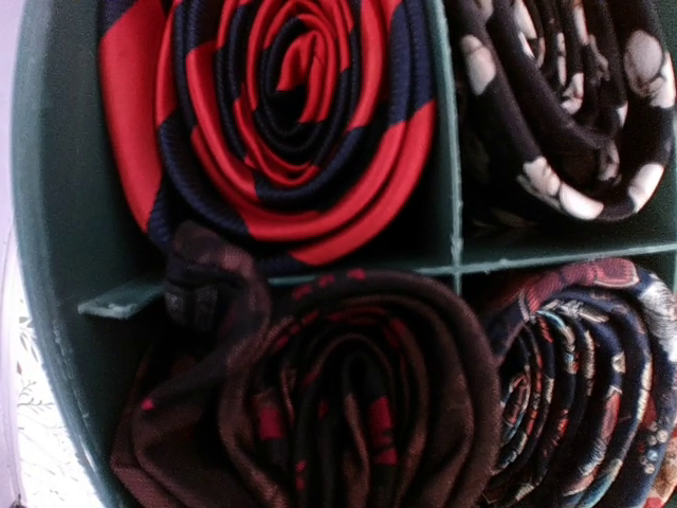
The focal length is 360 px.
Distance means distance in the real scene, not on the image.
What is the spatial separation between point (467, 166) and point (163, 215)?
6.5cm

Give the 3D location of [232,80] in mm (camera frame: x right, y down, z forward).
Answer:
(-22, -36, 70)

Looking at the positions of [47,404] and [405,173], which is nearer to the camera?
[405,173]

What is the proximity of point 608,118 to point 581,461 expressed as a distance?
0.089 metres

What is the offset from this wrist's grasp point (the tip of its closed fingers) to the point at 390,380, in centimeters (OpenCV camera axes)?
(0.9, -2.9, -3.5)

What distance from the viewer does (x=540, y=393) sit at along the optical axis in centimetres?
8.9

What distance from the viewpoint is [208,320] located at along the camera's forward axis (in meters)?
0.054

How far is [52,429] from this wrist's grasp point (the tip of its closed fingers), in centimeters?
16.4

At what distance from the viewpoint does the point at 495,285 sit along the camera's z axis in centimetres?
6.0

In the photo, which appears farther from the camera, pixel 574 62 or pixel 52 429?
pixel 52 429

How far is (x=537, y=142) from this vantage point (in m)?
0.063

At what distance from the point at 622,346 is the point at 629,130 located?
49mm

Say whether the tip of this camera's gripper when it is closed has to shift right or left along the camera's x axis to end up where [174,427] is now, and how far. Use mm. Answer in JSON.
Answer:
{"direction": "left", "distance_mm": 25}

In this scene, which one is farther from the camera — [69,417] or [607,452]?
[607,452]

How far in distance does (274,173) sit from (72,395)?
0.188ft

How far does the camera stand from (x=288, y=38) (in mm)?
77

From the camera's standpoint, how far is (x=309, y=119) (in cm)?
7.9

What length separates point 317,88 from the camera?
78 millimetres

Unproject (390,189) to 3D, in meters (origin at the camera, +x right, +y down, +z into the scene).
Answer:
(0.009, -0.009, 0.056)

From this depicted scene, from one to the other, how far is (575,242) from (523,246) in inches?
0.46

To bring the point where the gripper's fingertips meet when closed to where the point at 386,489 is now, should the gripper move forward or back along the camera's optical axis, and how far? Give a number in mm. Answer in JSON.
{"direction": "back", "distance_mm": 43}

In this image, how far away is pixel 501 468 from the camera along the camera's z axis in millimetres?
92

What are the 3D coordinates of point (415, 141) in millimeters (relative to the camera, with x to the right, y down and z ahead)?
(13, -17, 55)

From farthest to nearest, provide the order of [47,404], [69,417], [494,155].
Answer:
1. [47,404]
2. [494,155]
3. [69,417]

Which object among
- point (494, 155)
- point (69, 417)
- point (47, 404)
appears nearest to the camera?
point (69, 417)

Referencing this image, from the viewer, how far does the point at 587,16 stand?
0.064 m

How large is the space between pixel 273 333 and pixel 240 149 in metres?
0.040
